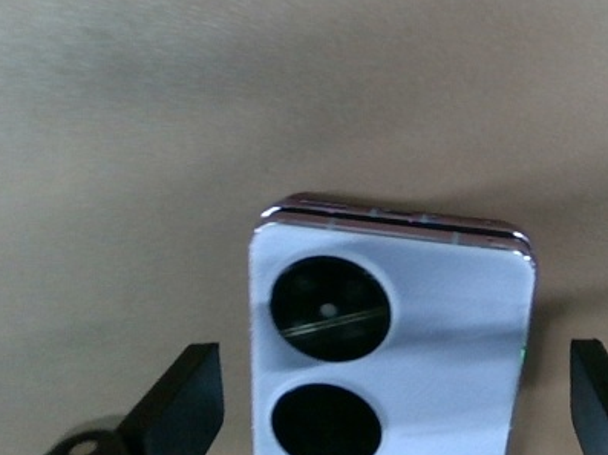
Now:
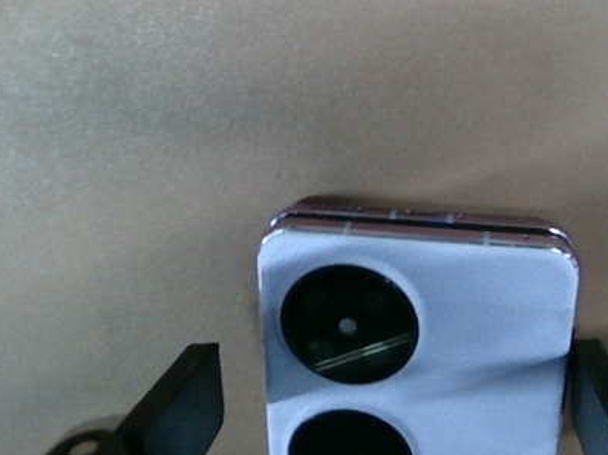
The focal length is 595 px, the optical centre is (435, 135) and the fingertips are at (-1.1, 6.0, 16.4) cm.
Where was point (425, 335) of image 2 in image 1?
[397, 321]
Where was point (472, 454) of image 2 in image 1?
[436, 427]
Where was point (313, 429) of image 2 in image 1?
[294, 400]
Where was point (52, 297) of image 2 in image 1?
[47, 259]
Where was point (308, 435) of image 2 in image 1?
[289, 405]
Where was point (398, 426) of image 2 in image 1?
[370, 400]
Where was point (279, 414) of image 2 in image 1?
[264, 385]
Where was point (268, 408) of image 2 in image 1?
[254, 379]
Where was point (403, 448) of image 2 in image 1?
[373, 419]
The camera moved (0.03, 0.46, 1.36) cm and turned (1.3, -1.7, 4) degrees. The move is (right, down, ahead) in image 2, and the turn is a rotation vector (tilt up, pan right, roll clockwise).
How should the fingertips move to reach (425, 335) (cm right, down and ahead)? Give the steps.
Same point in image 1: (397, 321)
Lens distortion: small
With the camera's turn undone = (397, 321) rotated by (-1.3, 1.7, -4) degrees = (428, 337)
Shift in x = 428 - 425 = 3 px, too small to triangulate
Depth ~ 13.7 cm
Right of the camera = (x - centre x) * depth / focal length = (425 - 435) * 13.7 / 595 = -0.2 cm
Down from the camera = (y - centre y) * depth / focal length = (335 - 135) * 13.7 / 595 = 4.6 cm
Offset = (right, down, depth) - fingertips = (-0.2, 4.6, 13.7) - (-1.1, 6.0, 16.4) = (0.9, -1.4, -2.7) cm
Between the fingers? maybe
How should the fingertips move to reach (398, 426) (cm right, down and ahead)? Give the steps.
Same point in image 1: (370, 400)
Lens distortion: small
With the camera's turn undone = (370, 400) rotated by (-1.3, 1.7, -4) degrees = (406, 419)
Shift in x = 406 - 398 = 8 px, too small to triangulate
Depth ~ 14.5 cm
Right of the camera = (x - centre x) * depth / focal length = (398 - 435) * 14.5 / 595 = -0.9 cm
Down from the camera = (y - centre y) * depth / focal length = (426 - 135) * 14.5 / 595 = 7.1 cm
Offset = (right, down, depth) - fingertips = (-0.9, 7.1, 14.5) - (-1.1, 6.0, 16.4) = (0.2, 1.1, -1.9) cm
Between the fingers? yes
